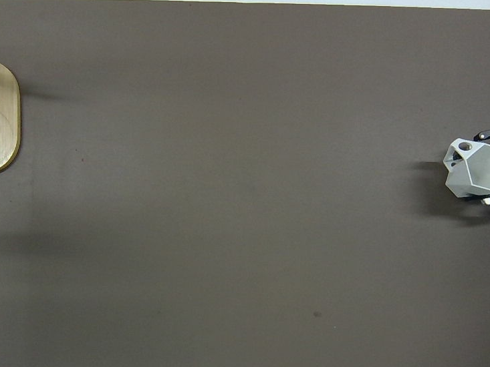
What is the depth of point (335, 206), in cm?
85.3
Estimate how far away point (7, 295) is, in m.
0.835
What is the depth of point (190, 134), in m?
0.868
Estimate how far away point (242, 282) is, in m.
0.845
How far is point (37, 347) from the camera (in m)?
0.820
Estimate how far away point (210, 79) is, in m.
0.878
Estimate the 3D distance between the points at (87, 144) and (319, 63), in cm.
47.3
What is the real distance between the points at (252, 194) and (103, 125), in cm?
31.4
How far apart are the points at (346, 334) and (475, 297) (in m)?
0.249
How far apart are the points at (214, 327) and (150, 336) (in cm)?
12.0
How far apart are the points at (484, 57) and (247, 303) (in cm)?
65.7
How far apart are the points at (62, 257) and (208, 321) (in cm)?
29.6
